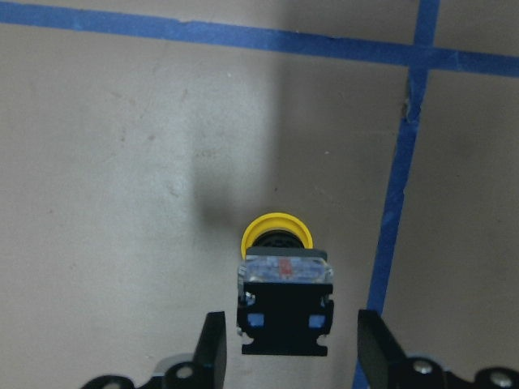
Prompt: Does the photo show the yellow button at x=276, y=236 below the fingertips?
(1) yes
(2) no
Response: (2)

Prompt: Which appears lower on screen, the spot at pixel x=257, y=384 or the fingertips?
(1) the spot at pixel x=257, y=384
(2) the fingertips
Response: (1)

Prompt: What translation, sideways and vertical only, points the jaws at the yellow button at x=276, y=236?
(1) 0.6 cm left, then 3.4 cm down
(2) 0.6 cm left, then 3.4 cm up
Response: (2)

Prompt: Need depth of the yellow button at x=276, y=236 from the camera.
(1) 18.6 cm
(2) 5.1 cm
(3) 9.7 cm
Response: (1)

